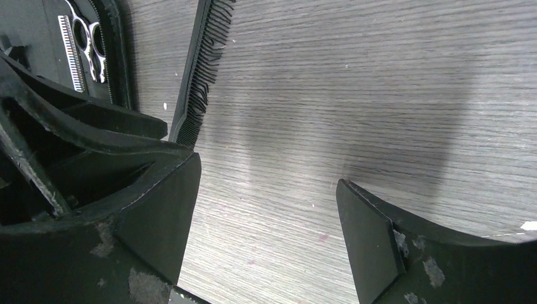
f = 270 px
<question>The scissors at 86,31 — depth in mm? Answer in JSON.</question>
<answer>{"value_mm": 214}</answer>
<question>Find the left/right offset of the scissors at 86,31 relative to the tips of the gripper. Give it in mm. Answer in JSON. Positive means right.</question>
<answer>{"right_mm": -143}</answer>
